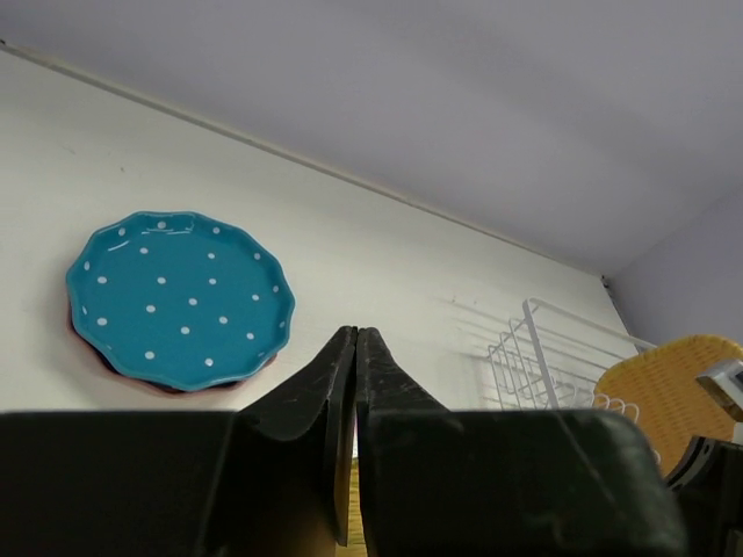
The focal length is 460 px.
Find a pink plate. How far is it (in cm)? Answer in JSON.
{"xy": [87, 348], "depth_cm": 37.2}
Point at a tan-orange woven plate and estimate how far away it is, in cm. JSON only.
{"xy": [668, 395], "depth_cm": 55.5}
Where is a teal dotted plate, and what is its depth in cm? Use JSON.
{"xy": [174, 296], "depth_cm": 41.4}
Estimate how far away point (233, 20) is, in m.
0.576
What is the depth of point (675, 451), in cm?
52.6
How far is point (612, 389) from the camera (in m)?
0.600
